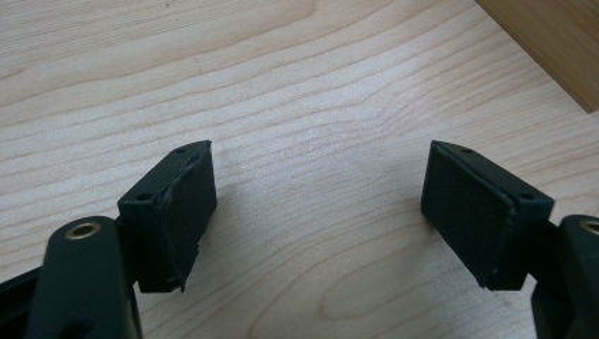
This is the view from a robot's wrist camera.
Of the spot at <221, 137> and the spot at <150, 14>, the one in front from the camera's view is the spot at <221, 137>.
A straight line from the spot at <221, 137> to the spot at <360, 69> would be 0.07 metres long.
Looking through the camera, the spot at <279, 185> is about 0.11 metres away.
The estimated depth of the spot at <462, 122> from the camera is 0.12 metres.
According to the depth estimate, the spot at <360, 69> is 0.13 metres from the camera.
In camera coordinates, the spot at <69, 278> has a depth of 0.05 metres.
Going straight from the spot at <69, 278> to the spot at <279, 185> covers 0.07 metres.
